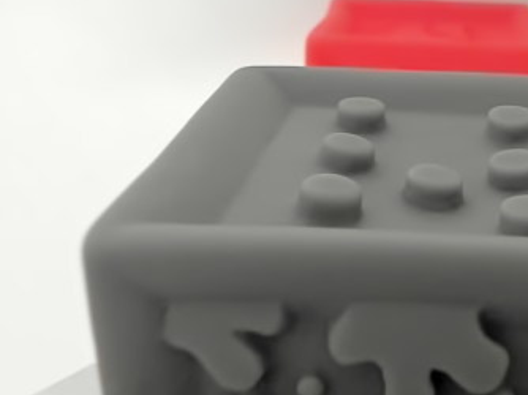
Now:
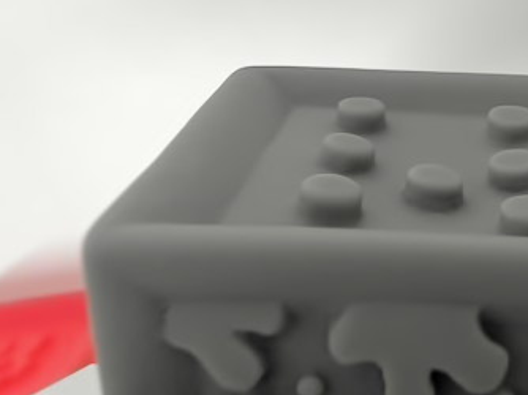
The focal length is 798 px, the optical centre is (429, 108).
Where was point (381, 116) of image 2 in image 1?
moved
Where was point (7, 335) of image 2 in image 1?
[420, 18]
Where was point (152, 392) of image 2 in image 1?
on the gripper
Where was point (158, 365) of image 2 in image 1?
on the gripper
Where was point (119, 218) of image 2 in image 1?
on the gripper
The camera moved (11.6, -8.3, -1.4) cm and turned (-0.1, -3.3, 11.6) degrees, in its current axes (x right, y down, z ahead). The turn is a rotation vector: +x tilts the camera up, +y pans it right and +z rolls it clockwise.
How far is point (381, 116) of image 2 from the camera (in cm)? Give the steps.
Match in image 1: it moved, so can't triangulate
Depth ~ 9.4 cm
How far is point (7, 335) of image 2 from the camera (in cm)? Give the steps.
Match in image 1: (420, 18)
Lens distortion: small
Corrected for the turn = (420, 18) rotated by (0.1, 3.3, -11.6) degrees = (448, 16)
Parallax in x = 448 - 7 = 441 px
Pixels from centre = 448 - 429 = 19 px
Depth = (focal length * move right - pixels from centre * move ahead) / parallax = (798 * 11.6 - 19 * (-1.4)) / 441 = (9256.8 - (-26.6)) / 441 = 9283.4 / 441 = 21.1 cm
